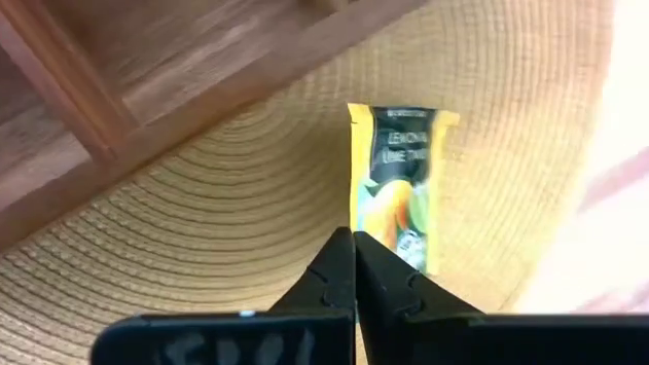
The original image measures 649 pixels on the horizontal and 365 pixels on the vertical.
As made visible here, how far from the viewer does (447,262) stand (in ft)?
0.53

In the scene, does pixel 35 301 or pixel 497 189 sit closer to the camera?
pixel 35 301

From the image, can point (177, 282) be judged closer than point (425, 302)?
No

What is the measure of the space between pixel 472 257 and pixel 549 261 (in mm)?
51

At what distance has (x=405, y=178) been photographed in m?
0.14

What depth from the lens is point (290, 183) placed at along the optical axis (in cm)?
13.5

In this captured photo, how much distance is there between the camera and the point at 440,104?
146 millimetres

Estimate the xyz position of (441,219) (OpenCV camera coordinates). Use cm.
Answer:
(5.5, 1.7, 15.6)

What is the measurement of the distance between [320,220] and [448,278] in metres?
0.07

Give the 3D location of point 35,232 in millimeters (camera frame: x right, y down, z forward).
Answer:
(-101, 18, 115)

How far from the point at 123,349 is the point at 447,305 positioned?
0.168 feet

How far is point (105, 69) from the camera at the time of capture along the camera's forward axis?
0.11 metres

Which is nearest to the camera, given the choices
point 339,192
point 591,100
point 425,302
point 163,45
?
point 425,302

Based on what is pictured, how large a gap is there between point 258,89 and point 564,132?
15.2 centimetres

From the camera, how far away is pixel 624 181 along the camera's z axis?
183 mm

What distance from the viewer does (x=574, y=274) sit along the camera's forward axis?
0.608 feet

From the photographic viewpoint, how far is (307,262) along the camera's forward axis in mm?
142

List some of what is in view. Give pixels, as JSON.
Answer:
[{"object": "green-and-yellow tea sachet", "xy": [399, 193]}]
